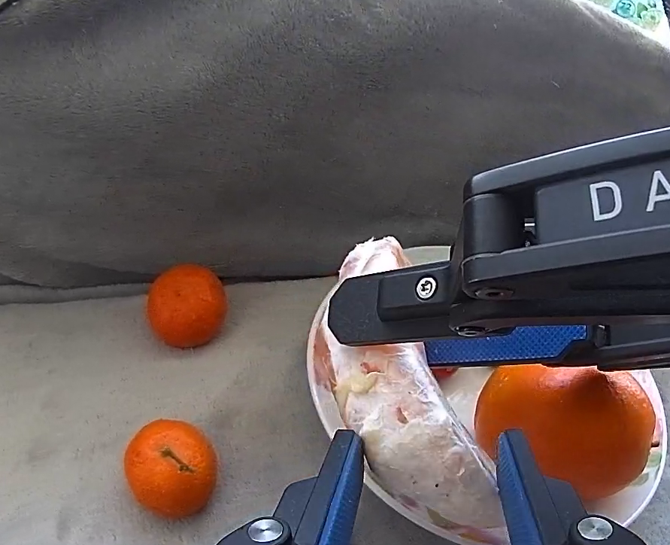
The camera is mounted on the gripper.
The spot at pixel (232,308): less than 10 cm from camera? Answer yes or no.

no

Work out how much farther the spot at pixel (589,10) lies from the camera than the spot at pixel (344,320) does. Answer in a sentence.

The extra depth of the spot at pixel (589,10) over the spot at pixel (344,320) is 8.3 cm.

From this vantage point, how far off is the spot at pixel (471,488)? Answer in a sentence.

From where the picture was taken, the spot at pixel (471,488) is about 10.0 cm away.

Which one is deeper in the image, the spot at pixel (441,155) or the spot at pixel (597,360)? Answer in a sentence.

Of the spot at pixel (597,360) and the spot at pixel (441,155), the one farther from the camera is the spot at pixel (441,155).

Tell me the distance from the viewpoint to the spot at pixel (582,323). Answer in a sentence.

Relative to the camera, the spot at pixel (582,323) sits at a depth of 7.8 cm.

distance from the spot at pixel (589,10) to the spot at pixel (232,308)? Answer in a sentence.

The straight-line distance between the spot at pixel (589,10) and the spot at pixel (232,308) is 26.3 cm.

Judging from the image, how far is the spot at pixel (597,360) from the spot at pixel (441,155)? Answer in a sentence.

From the spot at pixel (597,360) to the spot at pixel (441,155) it is 15.8 cm.

